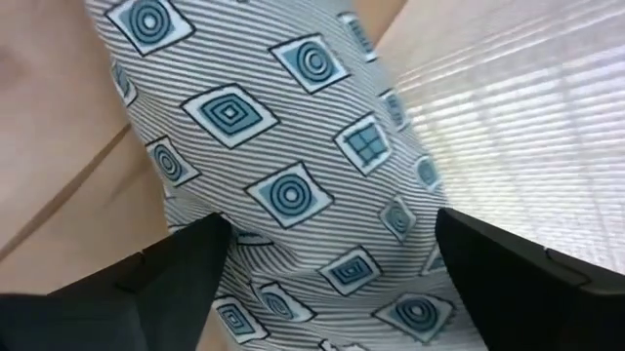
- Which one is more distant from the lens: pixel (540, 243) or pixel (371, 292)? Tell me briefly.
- Ranking pixel (540, 243) and pixel (371, 292) by depth, the farther comes out as pixel (540, 243).
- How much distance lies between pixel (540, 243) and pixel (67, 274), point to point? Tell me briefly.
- Taking depth into account, pixel (540, 243) and pixel (67, 274) are 215 mm apart.
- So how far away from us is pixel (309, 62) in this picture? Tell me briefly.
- In camera coordinates, pixel (309, 62) has a depth of 93 mm.
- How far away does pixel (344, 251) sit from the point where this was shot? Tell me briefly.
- Pixel (344, 251) lies at roughly 97 mm from the camera.
